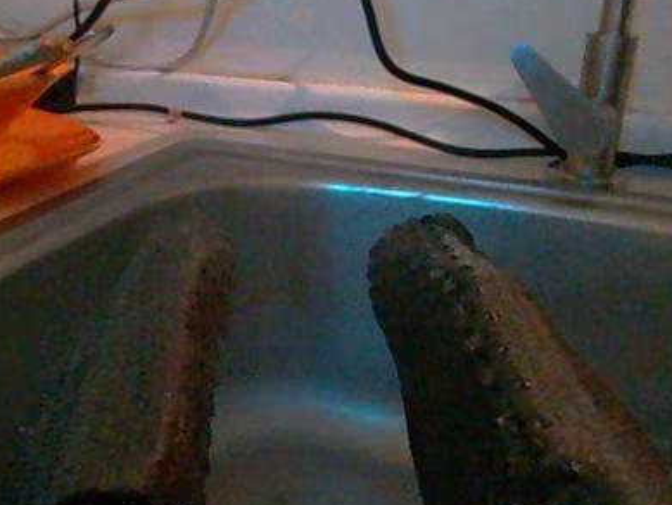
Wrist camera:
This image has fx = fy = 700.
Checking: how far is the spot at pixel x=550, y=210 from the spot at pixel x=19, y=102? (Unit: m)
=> Approx. 0.296 m
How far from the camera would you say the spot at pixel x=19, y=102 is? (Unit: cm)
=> Approx. 35.6 cm
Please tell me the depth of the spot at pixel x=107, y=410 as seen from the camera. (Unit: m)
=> Approx. 0.062 m
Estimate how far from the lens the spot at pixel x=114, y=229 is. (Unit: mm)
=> Approx. 354 mm
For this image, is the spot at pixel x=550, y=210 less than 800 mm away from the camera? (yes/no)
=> Yes
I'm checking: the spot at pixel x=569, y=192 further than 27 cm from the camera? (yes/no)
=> Yes
